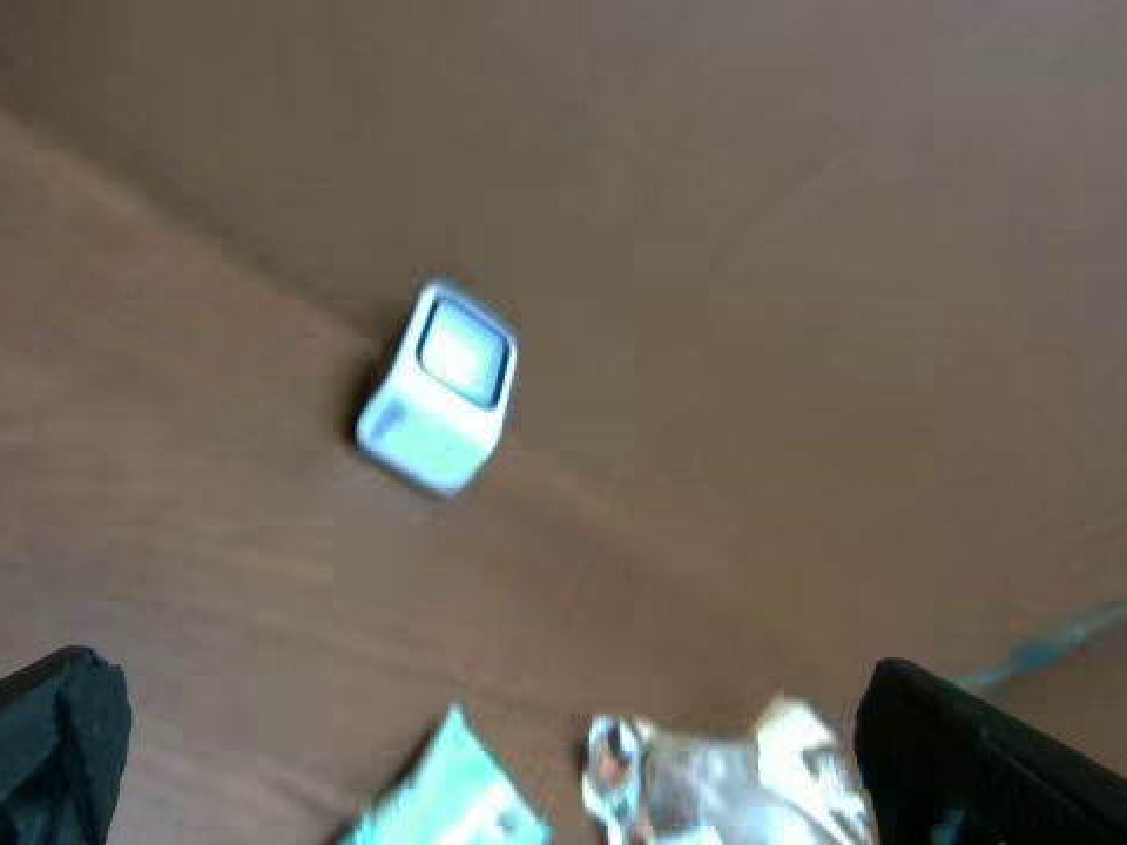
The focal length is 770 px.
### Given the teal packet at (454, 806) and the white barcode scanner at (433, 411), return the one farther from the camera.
white barcode scanner

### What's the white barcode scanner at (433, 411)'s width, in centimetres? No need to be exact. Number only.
9

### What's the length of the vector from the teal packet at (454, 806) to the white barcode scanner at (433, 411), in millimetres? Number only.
245

